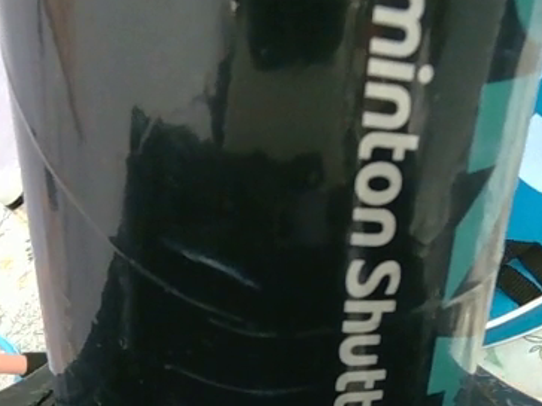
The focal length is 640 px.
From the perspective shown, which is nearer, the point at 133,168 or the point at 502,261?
the point at 133,168

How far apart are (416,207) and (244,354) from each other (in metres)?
0.024

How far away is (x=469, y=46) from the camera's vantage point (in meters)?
0.063

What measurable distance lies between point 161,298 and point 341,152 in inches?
0.98

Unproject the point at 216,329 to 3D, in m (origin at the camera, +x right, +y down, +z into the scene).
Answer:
(-0.006, 0.014, 0.068)

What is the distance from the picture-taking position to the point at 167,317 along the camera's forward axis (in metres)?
0.069

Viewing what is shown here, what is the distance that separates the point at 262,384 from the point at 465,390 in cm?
3.4

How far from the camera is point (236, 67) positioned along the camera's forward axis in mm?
59

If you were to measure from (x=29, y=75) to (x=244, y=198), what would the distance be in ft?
0.090

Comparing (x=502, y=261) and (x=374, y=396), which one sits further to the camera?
(x=502, y=261)

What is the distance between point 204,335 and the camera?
0.225 feet

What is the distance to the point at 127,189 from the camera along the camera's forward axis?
6.6cm

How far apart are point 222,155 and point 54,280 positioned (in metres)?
0.031

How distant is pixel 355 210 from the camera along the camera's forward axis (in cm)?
6.4

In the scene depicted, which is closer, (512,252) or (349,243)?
(349,243)

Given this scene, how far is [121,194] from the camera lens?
0.066m

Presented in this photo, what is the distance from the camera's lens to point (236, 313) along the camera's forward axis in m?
0.067

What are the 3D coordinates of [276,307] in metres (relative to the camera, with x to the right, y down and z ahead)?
(0.001, 0.011, 0.067)

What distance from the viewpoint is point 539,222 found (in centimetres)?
28.8

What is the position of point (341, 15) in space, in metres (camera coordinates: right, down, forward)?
(0.006, -0.016, 0.058)
